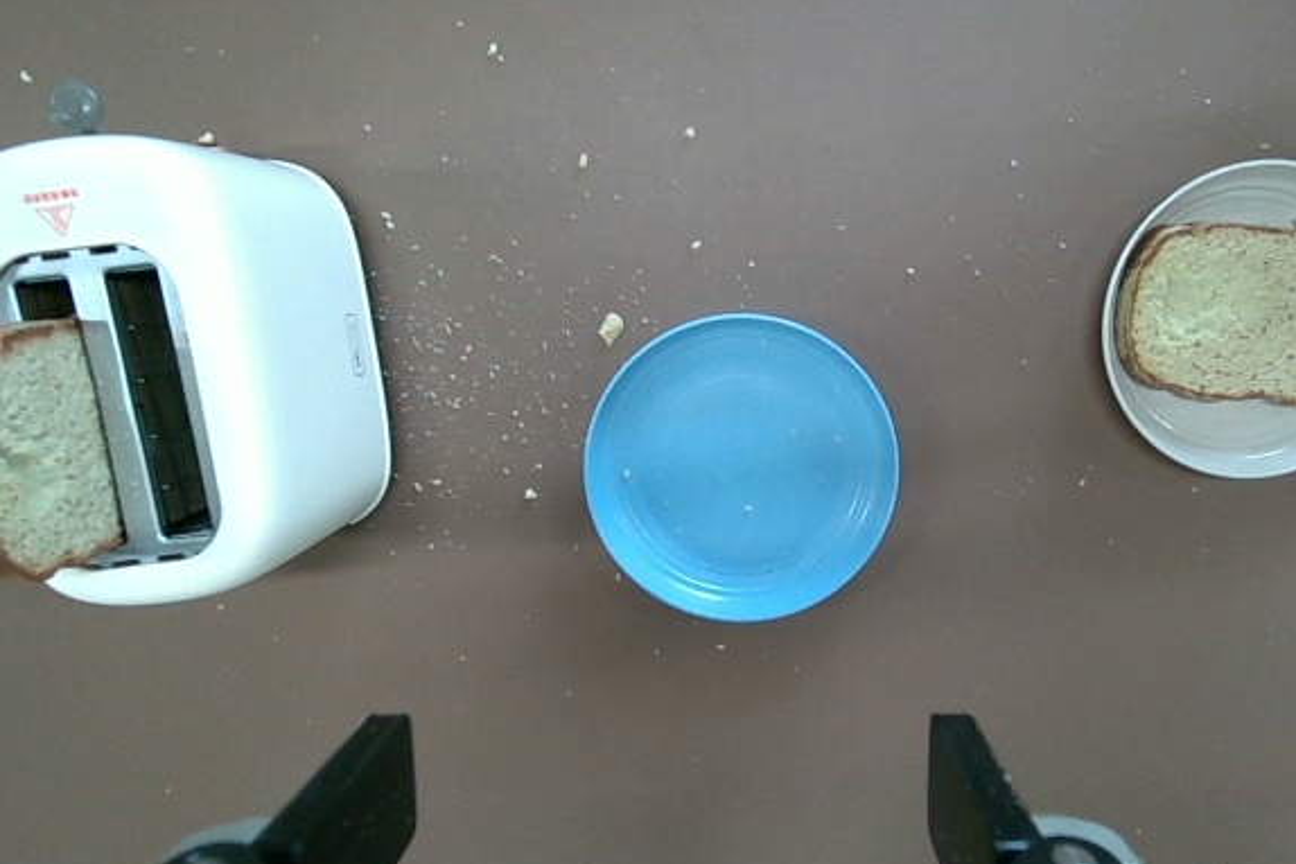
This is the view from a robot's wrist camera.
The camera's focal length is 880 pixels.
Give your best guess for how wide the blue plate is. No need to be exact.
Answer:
20 cm
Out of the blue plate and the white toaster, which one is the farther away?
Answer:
The blue plate
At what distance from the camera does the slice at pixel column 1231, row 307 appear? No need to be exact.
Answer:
54 cm
